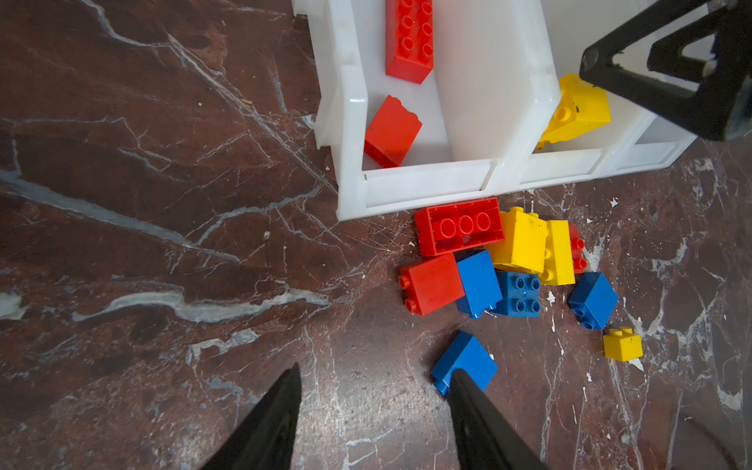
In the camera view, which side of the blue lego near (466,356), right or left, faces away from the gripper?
Right.
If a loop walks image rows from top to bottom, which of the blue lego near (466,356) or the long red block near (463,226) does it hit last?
The blue lego.
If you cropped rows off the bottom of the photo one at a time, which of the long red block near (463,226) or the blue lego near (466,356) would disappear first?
The blue lego.
